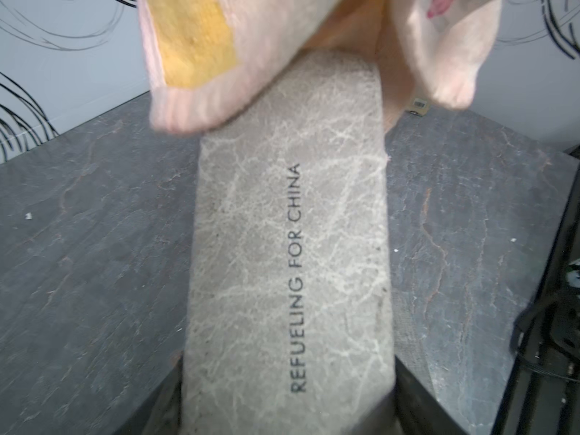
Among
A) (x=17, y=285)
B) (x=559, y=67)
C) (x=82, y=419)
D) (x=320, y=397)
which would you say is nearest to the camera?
(x=320, y=397)

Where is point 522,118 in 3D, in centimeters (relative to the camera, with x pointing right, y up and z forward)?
(46.9, 18.6, 48.9)

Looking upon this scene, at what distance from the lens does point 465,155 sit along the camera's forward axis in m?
0.42

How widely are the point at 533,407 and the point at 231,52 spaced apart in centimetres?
38.1

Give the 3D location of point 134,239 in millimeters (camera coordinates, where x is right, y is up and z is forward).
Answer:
(-210, -28, 329)

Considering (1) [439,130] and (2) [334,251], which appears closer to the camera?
(2) [334,251]

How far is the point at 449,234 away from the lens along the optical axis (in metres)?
0.34

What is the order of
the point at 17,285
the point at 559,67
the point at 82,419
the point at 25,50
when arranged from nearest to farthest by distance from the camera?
1. the point at 82,419
2. the point at 17,285
3. the point at 25,50
4. the point at 559,67

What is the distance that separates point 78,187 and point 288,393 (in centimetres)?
45.3

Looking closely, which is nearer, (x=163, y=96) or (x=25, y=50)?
(x=163, y=96)

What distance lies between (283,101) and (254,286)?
61mm

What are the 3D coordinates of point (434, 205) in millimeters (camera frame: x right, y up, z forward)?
(219, 16, 368)

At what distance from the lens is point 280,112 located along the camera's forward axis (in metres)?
0.09

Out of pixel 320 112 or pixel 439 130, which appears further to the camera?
pixel 439 130

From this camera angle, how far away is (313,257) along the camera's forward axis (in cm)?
7.8

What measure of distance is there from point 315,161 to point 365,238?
3.0 centimetres

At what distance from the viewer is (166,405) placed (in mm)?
69

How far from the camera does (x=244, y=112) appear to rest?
0.287ft

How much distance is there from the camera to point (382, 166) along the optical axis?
8.5 centimetres

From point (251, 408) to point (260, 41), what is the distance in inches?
4.02

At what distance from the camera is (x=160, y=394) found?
71mm

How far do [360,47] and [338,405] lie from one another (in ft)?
0.37

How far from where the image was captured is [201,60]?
79mm
